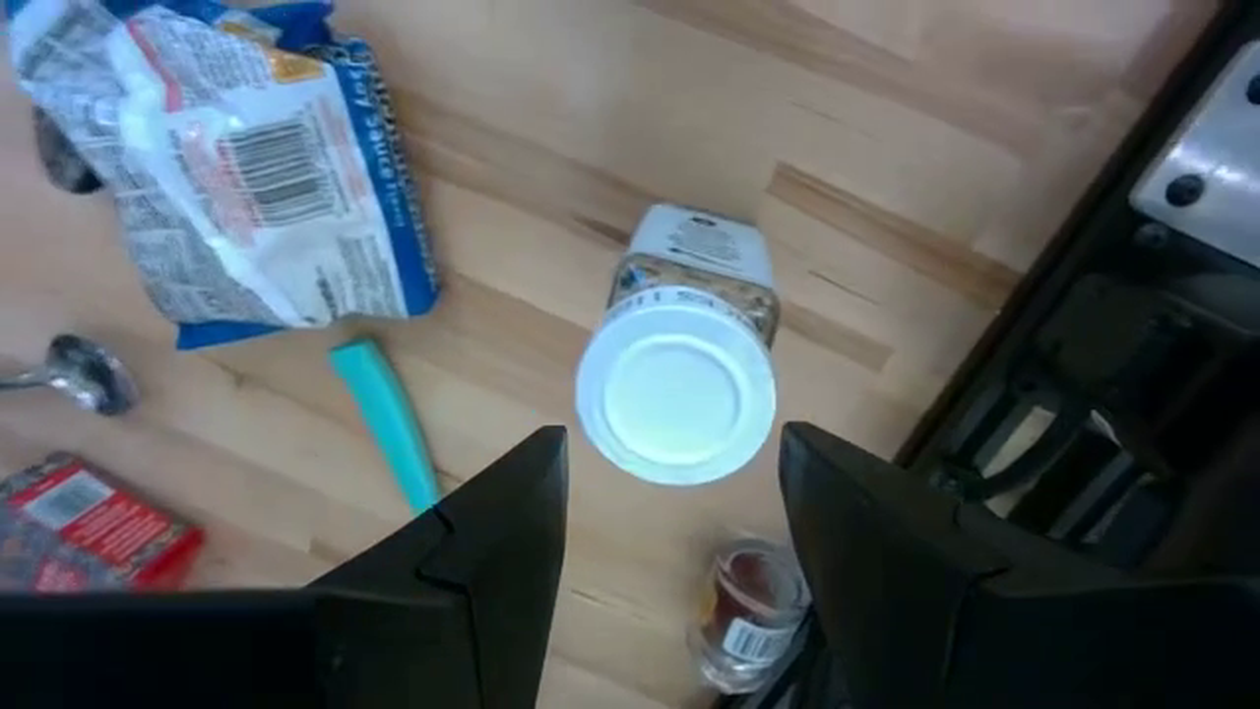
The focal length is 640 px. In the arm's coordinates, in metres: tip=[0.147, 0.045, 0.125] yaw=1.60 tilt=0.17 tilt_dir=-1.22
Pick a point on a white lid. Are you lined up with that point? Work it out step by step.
White lid: at (676, 406)
Where the gripper would land: (700, 380)
Offset right in the picture ≈ -0.004 m
Offset up in the picture ≈ -0.007 m
Picture right, in the arm's axes = (cos(yaw), sin(yaw)) = (cos(1.60), sin(1.60)) = (-0.029, 1.000)
Picture up, in the arm's axes = (-sin(yaw), cos(yaw)) = (-1.000, -0.029)
Move = offset right × picture right + offset up × picture up = -0.004 × (-0.029, 1.000) + (-0.007) × (-1.000, -0.029) = (0.007, -0.004) m
Goal = tip + move = (0.147, 0.045) + (0.007, -0.004) = (0.154, 0.041) m
Length of the move = √(0.007² + (-0.004)²) = 0.008 m
Lined up (within 0.02 m)? 0.008 < 0.02, so yes
